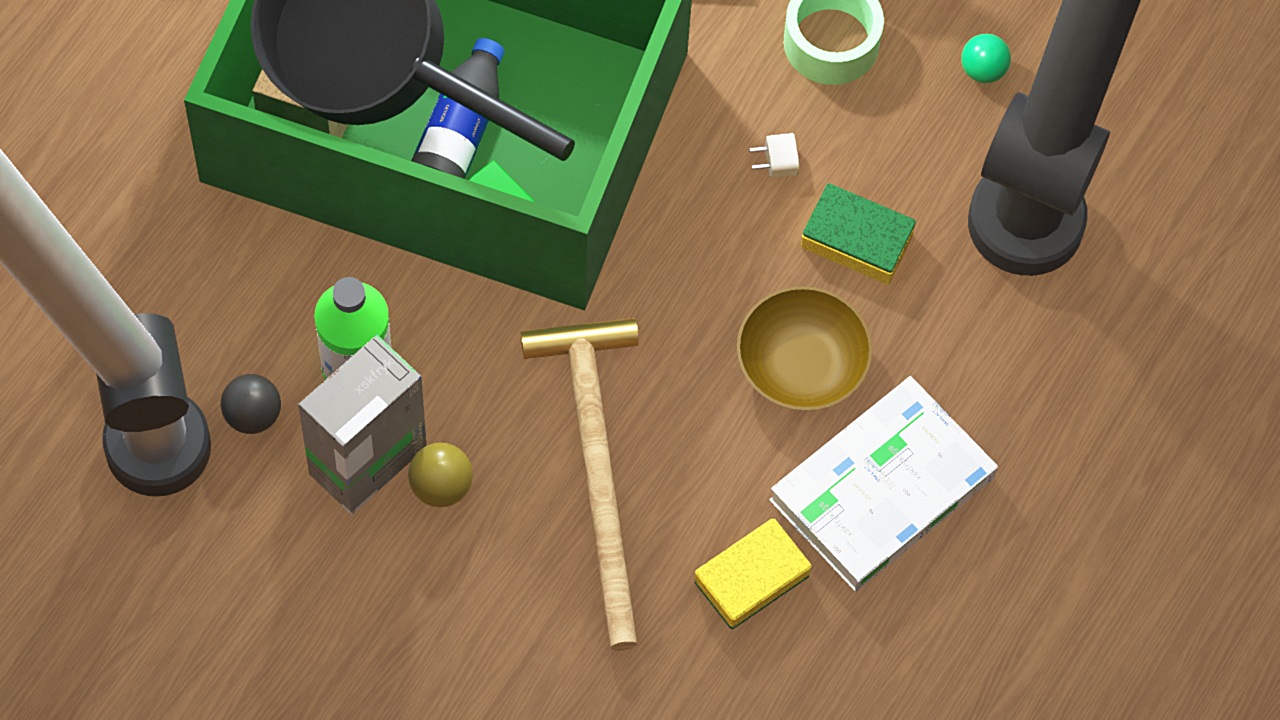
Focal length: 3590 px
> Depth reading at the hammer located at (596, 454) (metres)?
About 3.38 m.
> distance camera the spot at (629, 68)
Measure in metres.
About 3.57 m.
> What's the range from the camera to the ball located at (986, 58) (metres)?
About 3.53 m.
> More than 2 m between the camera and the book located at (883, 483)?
Yes.
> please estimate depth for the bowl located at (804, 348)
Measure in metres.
About 3.45 m.
